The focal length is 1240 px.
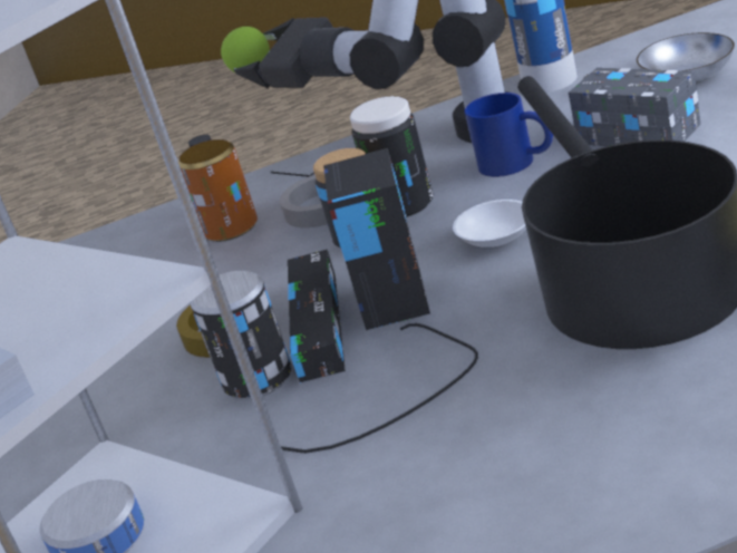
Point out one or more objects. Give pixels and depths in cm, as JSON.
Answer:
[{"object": "box", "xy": [314, 317], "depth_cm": 126.2}, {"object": "bowl", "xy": [689, 54], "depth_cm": 165.2}]

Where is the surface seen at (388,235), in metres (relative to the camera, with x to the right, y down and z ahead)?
(0.020, -0.040, 1.232)

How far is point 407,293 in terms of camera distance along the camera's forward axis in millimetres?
1266

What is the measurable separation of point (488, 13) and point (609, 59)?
0.266 meters

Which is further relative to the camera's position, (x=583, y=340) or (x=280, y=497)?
(x=583, y=340)

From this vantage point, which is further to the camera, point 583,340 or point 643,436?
point 583,340

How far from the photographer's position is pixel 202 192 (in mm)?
1511

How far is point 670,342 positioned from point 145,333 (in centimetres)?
49.6

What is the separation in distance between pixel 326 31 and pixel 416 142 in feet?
0.841

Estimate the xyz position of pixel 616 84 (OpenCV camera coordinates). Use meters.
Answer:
(0.296, -0.230, 1.483)

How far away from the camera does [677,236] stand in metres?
1.078

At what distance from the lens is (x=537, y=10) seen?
5.361 ft

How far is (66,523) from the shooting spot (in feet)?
3.443

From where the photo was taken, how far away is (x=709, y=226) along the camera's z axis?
1.089 meters

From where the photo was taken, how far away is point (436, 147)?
5.343ft

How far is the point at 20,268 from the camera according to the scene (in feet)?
3.389

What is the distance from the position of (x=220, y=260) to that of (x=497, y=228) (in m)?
0.347
